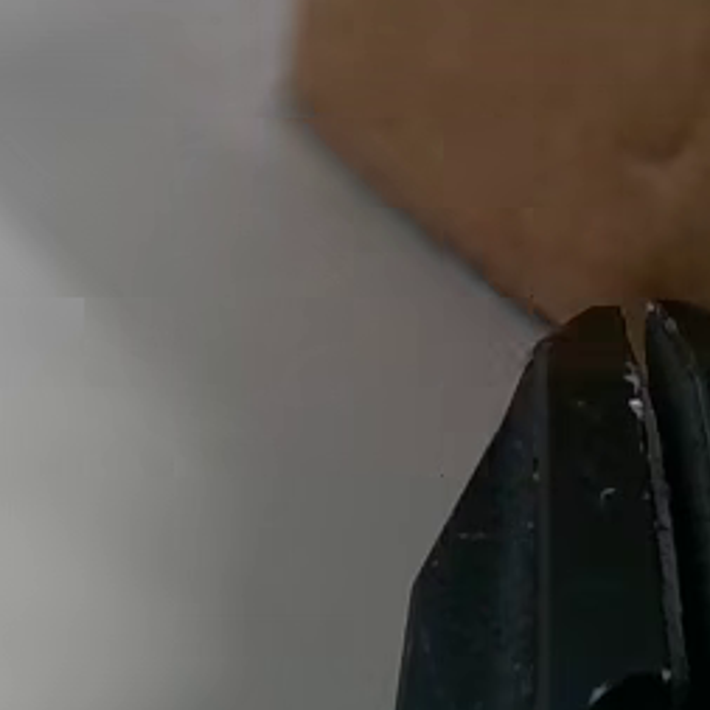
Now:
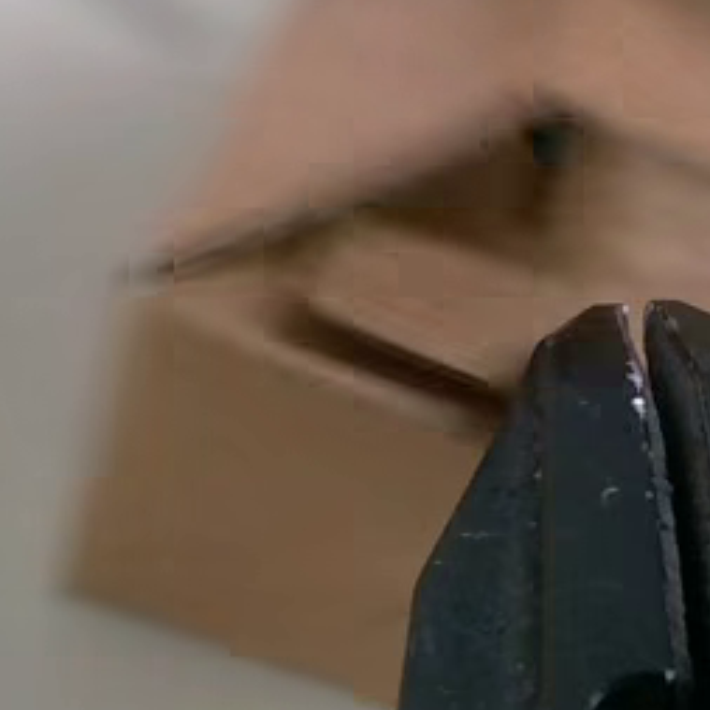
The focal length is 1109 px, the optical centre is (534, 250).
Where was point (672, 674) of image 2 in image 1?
on the gripper
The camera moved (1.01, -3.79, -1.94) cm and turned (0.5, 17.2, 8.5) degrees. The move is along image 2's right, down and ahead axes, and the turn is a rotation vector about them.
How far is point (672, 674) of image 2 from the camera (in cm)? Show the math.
Same point in image 1: it moves with the camera, so can't triangulate
Depth by eye ≈ 5.6 cm
